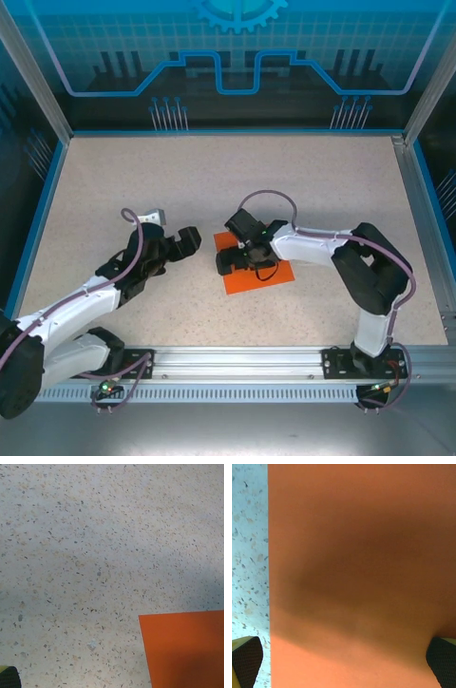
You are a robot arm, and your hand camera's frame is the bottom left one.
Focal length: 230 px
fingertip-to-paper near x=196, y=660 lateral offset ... 7.7 centimeters to the right
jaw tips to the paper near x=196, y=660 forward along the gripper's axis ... 13.1 centimeters
